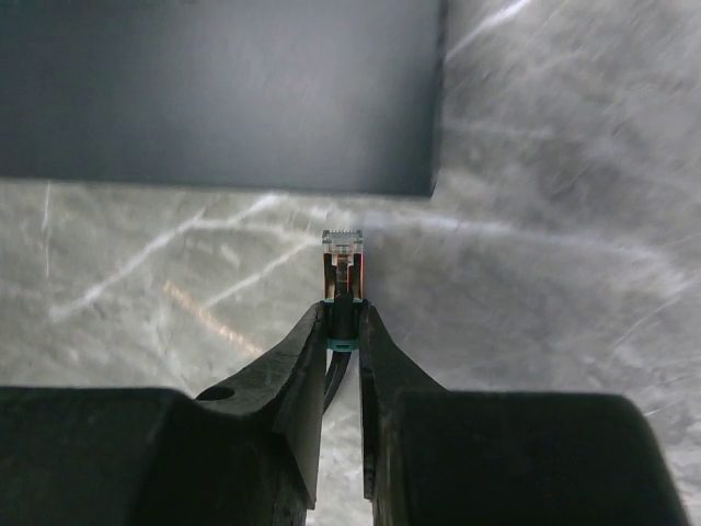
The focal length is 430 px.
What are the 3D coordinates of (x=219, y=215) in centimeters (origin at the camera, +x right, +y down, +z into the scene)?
(-4.8, -1.6, 14.9)

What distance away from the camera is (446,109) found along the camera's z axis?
11.4 cm

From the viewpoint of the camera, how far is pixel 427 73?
111 mm

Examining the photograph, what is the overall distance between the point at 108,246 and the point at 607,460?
18.2 cm

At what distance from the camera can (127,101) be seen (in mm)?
136

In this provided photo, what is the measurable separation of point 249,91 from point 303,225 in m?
0.044

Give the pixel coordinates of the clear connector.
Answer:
[343, 250]

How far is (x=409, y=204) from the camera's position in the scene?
0.130m

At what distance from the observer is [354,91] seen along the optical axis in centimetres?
11.8

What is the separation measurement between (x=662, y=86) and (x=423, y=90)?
56 mm

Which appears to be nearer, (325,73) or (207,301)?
(325,73)

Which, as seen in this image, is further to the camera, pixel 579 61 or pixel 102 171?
pixel 102 171

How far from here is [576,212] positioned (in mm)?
119

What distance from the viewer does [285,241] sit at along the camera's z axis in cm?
14.8

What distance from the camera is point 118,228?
163mm

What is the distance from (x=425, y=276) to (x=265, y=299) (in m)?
0.062

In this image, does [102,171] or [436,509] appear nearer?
[436,509]

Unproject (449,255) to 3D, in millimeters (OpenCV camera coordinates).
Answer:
(29, -1, 135)
